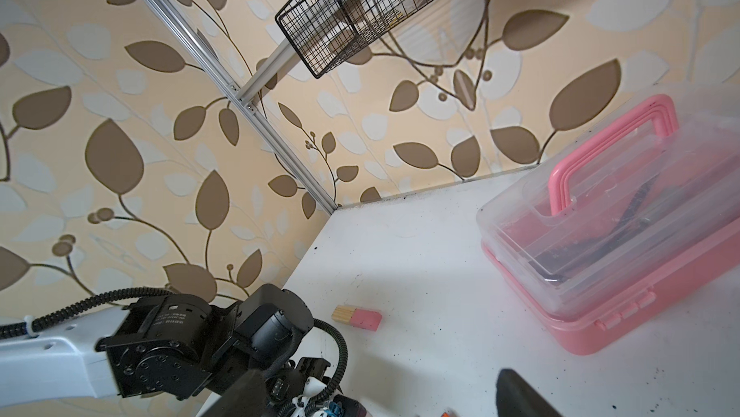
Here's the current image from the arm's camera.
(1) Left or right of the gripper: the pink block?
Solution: Left.
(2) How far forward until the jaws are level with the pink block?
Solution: 33 cm.
